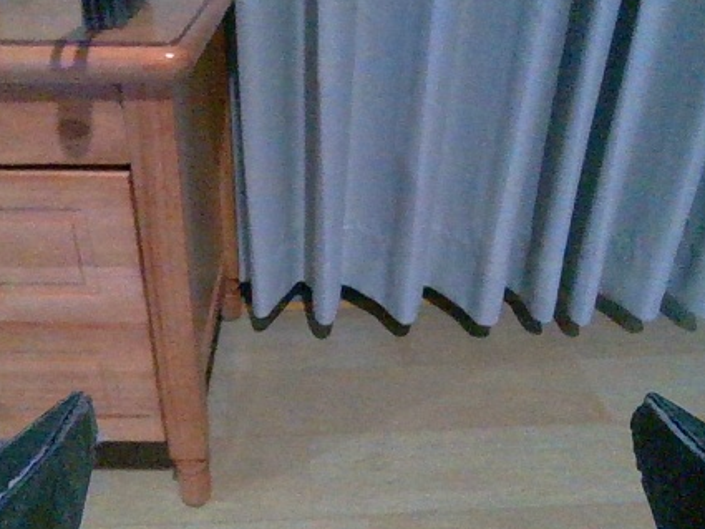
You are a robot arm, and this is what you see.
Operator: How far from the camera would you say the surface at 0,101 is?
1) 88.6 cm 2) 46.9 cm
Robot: 2)
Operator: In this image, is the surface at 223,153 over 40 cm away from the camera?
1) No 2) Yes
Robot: 2)
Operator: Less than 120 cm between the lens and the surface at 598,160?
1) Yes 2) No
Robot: 1)
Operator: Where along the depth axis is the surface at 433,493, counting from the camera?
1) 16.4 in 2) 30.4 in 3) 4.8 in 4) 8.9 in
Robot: 2)
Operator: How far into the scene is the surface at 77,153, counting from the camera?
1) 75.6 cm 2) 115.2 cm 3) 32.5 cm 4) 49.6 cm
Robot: 4)
